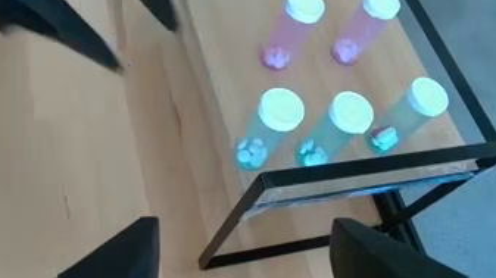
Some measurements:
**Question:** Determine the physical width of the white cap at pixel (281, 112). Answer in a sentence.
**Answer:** The white cap at pixel (281, 112) has a width of 1.1 in.

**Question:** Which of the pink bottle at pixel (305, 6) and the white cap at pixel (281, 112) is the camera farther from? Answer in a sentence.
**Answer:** Between the pink bottle at pixel (305, 6) and the white cap at pixel (281, 112), the one lying at greater depth is the pink bottle.

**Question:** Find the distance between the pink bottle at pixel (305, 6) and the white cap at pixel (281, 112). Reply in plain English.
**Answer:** Straight-line distance, the pink bottle at pixel (305, 6) to the white cap at pixel (281, 112): 3.7 in.

